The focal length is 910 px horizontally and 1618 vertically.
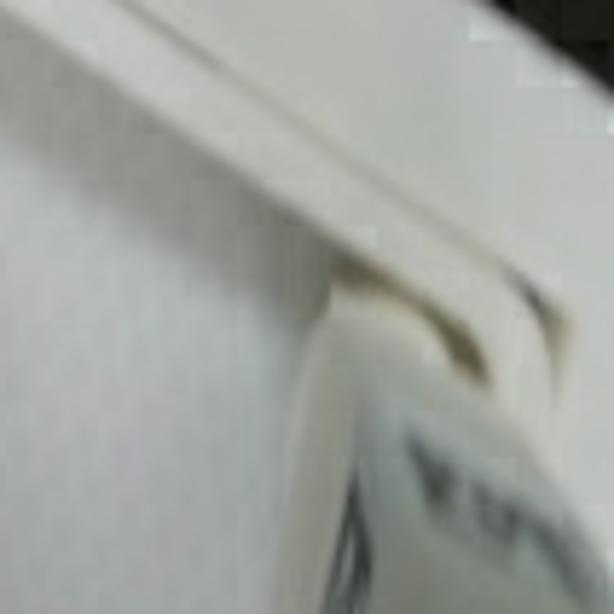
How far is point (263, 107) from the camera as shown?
0.151 m

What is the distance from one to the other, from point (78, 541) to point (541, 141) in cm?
9.8

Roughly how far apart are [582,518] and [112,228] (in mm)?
92

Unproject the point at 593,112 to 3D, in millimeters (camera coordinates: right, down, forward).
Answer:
(47, -18, 148)

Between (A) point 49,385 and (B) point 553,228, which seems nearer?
(B) point 553,228

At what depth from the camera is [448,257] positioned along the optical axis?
15.2cm

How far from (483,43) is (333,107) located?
25 mm

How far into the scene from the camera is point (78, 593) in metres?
0.184

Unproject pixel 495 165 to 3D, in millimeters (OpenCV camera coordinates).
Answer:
(31, -13, 150)

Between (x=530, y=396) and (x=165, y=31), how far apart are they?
0.225 feet

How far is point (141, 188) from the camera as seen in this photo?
0.584 ft

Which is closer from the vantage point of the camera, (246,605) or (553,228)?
(553,228)

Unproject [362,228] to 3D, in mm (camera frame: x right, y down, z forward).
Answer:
(9, -7, 152)

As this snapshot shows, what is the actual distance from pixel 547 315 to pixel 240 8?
5.9 centimetres

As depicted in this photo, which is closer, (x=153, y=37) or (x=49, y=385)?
(x=153, y=37)

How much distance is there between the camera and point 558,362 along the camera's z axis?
154 mm

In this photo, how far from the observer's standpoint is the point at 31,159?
0.584 ft

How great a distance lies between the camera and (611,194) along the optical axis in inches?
5.89

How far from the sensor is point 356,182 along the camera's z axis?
0.152 m

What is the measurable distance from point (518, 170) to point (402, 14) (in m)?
0.024

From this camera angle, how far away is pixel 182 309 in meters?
0.180
